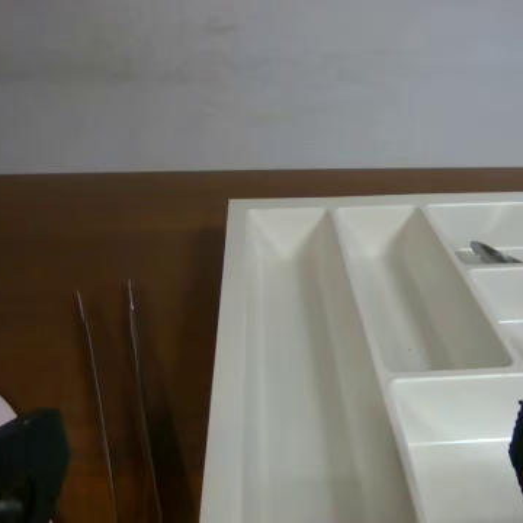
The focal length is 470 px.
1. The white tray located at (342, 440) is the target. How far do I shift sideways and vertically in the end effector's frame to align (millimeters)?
Right 29mm; down 146mm
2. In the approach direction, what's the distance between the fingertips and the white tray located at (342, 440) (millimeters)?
About 134mm
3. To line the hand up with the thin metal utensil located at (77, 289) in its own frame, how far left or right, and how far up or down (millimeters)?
Left 183mm; down 124mm
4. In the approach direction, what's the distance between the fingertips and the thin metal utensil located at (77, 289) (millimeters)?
About 276mm
